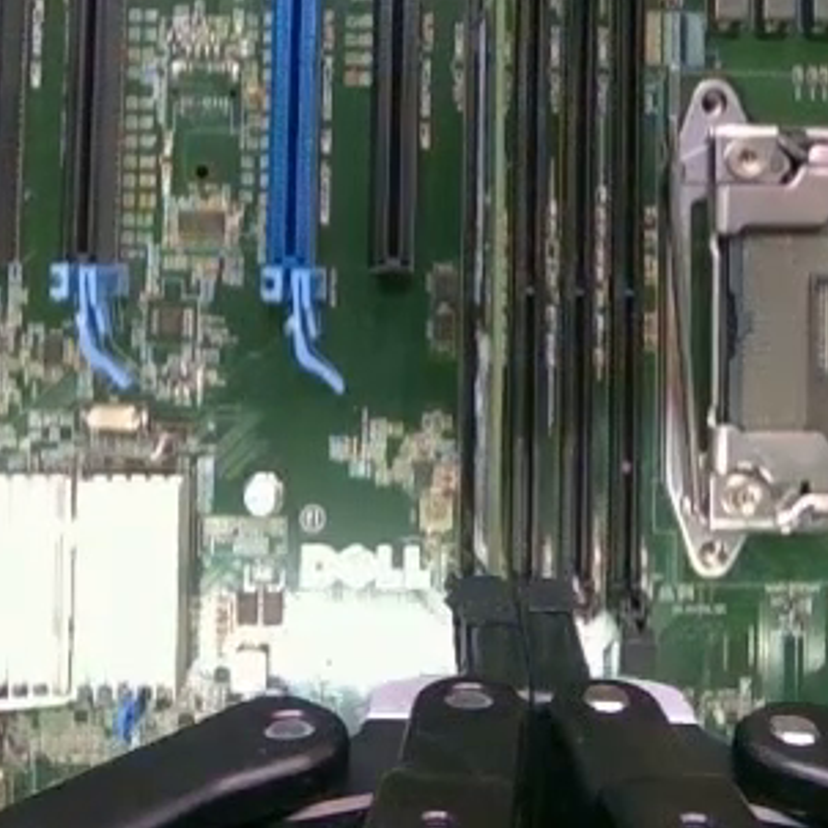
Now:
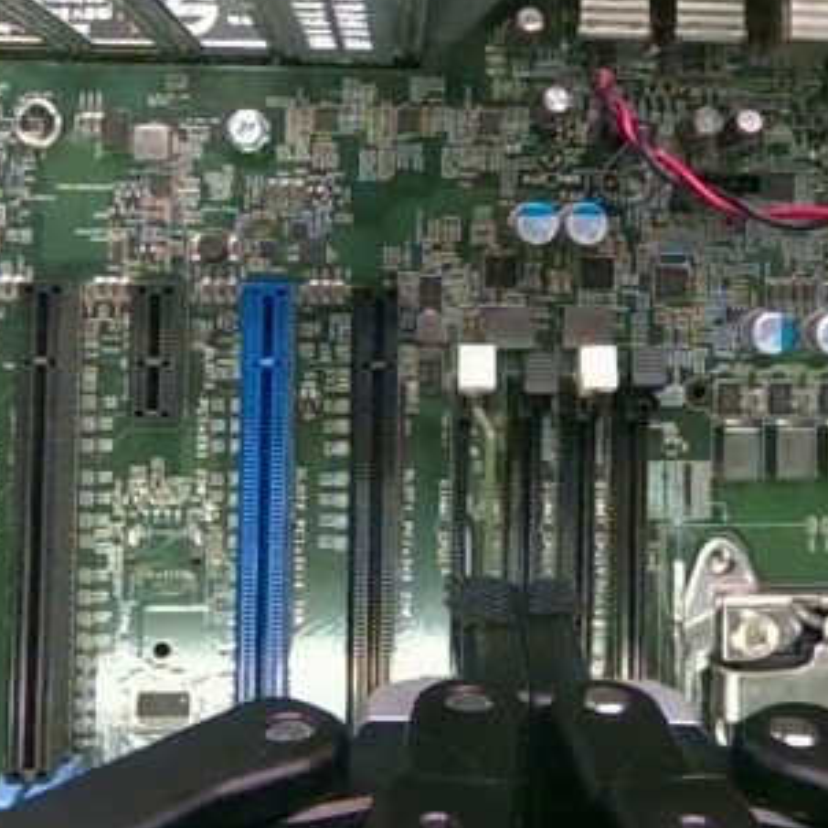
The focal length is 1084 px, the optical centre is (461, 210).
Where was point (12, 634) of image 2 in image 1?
[66, 150]
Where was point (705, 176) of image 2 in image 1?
out of view
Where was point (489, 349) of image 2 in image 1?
out of view
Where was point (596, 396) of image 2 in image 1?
out of view
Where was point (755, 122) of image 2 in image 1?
out of view
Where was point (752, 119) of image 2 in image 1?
out of view
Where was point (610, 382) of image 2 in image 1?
out of view
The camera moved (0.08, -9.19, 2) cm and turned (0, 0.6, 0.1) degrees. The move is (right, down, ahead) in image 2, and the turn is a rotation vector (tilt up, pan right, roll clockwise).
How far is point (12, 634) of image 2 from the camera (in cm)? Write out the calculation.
Match in image 1: (66, 150)
Lens distortion: small
With the camera's turn undone = (66, 150) rotated by (0, -0.6, -0.1) degrees = (53, 150)
Parallax in y = 150 - 634 = -484 px
Pixels from centre = 150 - 210 = -60 px
Depth = (focal length * move down - pixels from centre * move ahead) / parallax = (1084 * (-9.19) - (-60) * 2) / (-484) = (-9961.96 - (-120)) / (-484) = -9841.96 / (-484) = 20.3 cm
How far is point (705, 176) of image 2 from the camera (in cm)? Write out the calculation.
Match in image 1: out of view, so can't triangulate
Depth ≈ 20.9 cm
